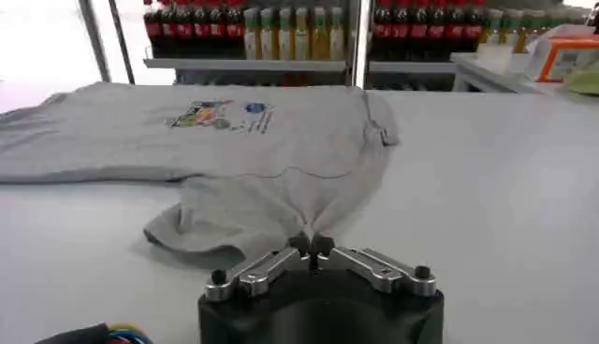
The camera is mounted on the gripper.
> So how far away from us is the shirt at (252, 140) in this picture? A rough figure will do. Use a full sentence.
The distance between the lens and the shirt at (252, 140) is 0.40 meters.
> How far from the shirt at (252, 140) is the spot at pixel (1, 210)? A rough figure will do. Use a full sentence.
Measured in 3D, the distance from the spot at pixel (1, 210) to the shirt at (252, 140) is 0.25 meters.
> Measure how far the spot at pixel (569, 100) and the spot at pixel (20, 91) are from each other. A rough figure will do. Use a full sentence.
A string stretched from the spot at pixel (569, 100) to the spot at pixel (20, 91) would measure 3.09 meters.
> From this vantage point, how far off is the spot at pixel (569, 100)? A rough figure will do. Use a full sentence.
The range from the camera to the spot at pixel (569, 100) is 0.58 meters.
> Say whether the spot at pixel (282, 150) is located less than 0.6 meters from the camera that shot this. Return a boolean.
True
> In terms of depth, which comes first from the camera: the spot at pixel (1, 210) or the spot at pixel (33, 250)? Use a full sentence.
Comparing the spot at pixel (1, 210) with the spot at pixel (33, 250), the nearer to the camera is the spot at pixel (33, 250).
> Would you say the spot at pixel (20, 91) is behind the spot at pixel (282, 42), depth-wise, from the camera's view? Return a boolean.
True
